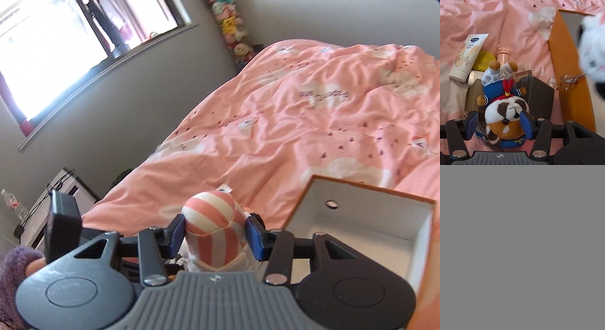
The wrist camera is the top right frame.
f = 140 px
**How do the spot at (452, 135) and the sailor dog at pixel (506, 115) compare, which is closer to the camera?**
The nearer one is the spot at (452, 135).

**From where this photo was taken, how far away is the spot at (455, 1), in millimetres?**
360 mm, roughly.

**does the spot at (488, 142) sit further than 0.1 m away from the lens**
yes

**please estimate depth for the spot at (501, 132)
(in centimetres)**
About 17.5 cm from the camera.

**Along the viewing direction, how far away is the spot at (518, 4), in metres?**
I'd estimate 0.381 m.

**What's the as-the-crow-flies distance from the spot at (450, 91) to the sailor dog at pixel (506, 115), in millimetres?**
~131 mm

